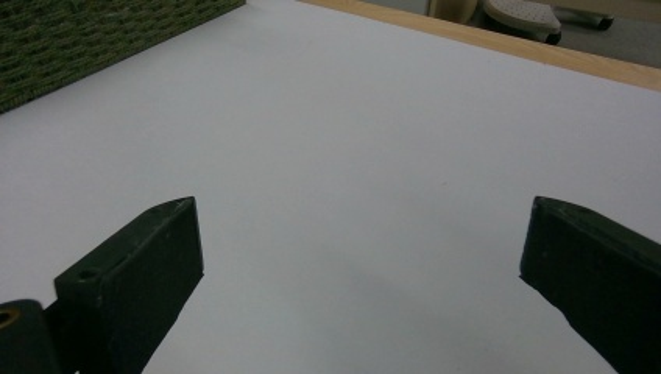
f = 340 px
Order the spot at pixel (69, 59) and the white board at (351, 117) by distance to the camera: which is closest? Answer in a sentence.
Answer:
Measured from the camera, the closer of the spot at pixel (69, 59) and the white board at (351, 117) is the white board at (351, 117).
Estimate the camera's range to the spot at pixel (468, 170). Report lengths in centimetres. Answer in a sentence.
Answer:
The camera depth at the spot at pixel (468, 170) is 25.9 cm.
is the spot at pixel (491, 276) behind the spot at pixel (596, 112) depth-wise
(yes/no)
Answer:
no
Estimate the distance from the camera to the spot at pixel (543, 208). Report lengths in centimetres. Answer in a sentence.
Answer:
The photo places the spot at pixel (543, 208) at a depth of 8.3 cm.
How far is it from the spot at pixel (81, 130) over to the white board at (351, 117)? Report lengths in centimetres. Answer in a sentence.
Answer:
distance from the spot at pixel (81, 130) to the white board at (351, 117) is roughly 25.7 cm
